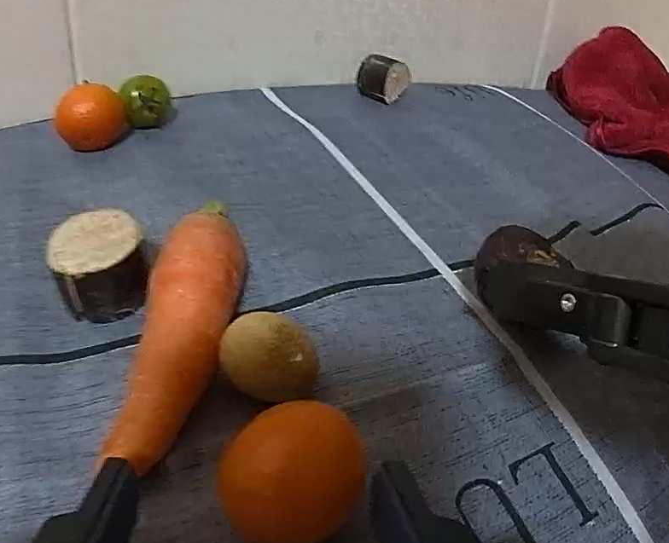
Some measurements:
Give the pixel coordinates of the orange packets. I can't spot any orange packets.
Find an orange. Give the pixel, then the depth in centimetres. column 290, row 475, 10 cm
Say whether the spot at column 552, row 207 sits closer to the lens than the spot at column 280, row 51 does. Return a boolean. True
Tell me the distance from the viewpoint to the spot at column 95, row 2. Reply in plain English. I'd say 26 cm.
